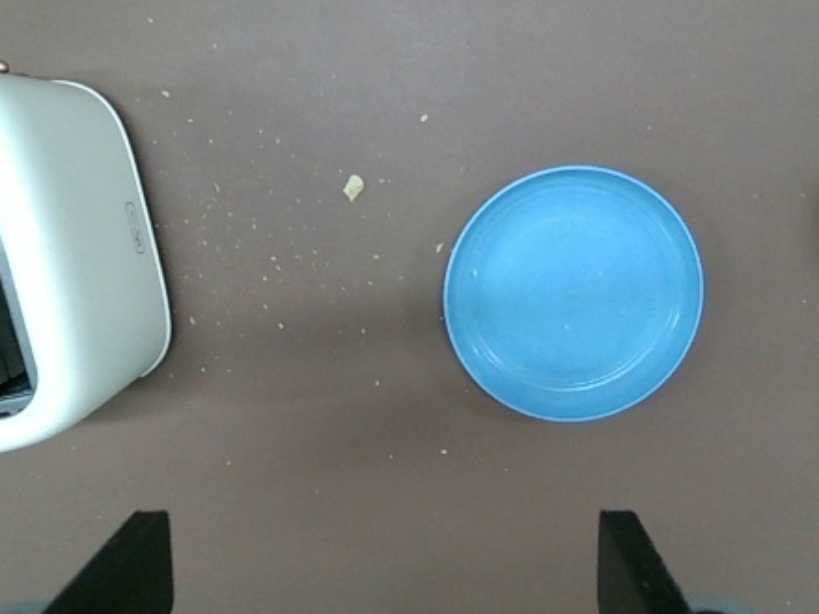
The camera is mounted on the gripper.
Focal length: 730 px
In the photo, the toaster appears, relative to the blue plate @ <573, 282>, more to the left.
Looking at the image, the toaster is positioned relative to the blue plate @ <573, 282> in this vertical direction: up.
